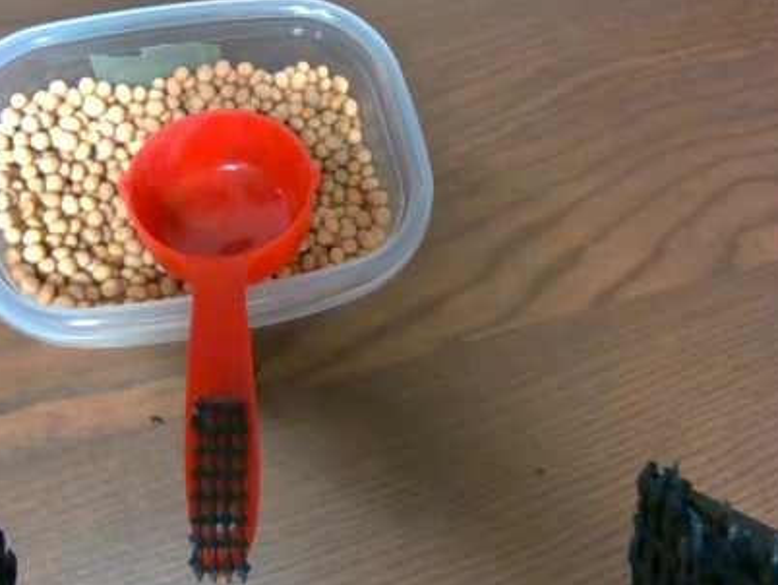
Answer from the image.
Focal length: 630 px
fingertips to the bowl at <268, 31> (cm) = 20.5
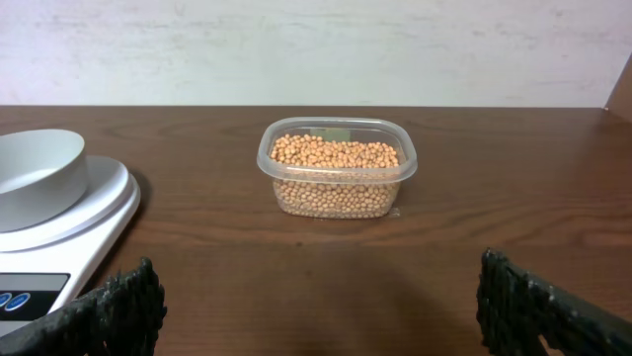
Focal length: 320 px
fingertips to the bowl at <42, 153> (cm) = 37.4
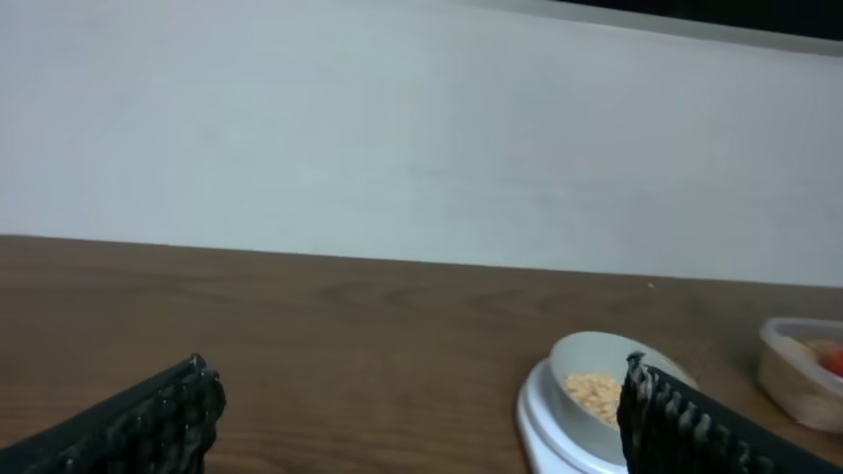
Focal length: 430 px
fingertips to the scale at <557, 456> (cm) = 30.1
